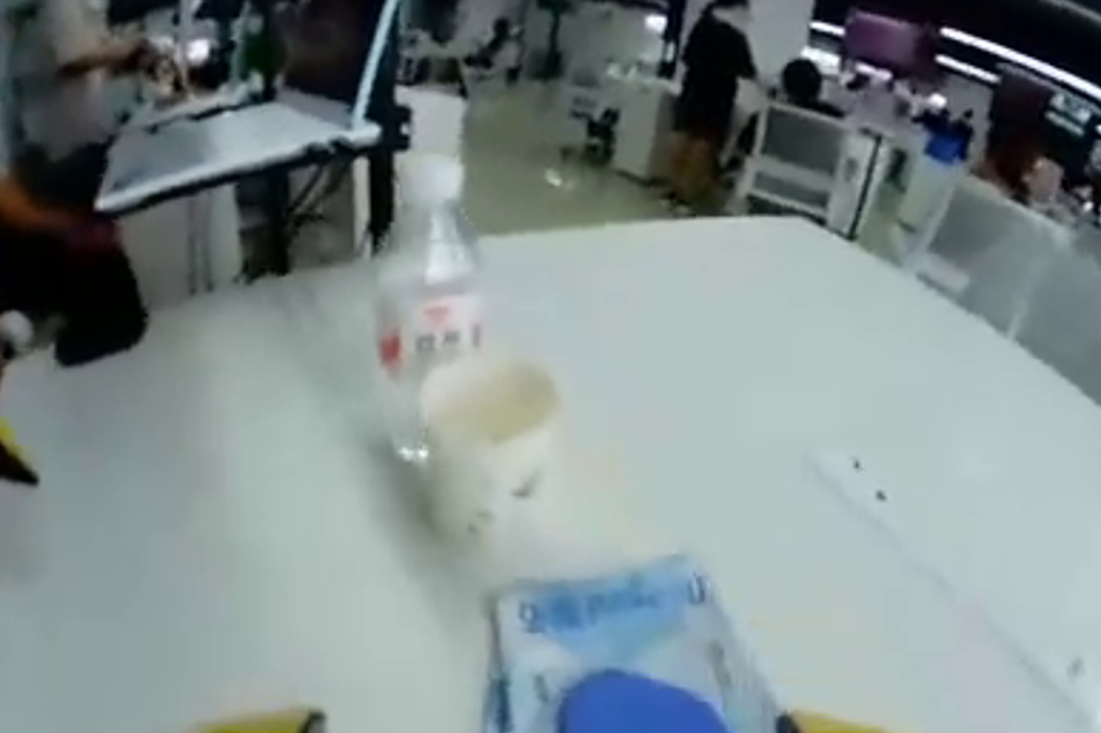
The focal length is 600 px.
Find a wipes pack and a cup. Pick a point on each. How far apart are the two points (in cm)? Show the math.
Wipes pack: pixel (631, 708), depth ≈ 23.5 cm
Cup: pixel (486, 406), depth ≈ 28.4 cm
Offset in the image plane ≈ 14.6 cm
Depth offset = 28.4 - 23.5 = 4.9 cm
Total distance = √(offset in the image plane² + depth offset²) = √(14.6² + 4.9²) = 15.4 cm
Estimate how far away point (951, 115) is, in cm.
339.9
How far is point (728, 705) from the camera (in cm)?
23.6
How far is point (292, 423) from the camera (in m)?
0.380
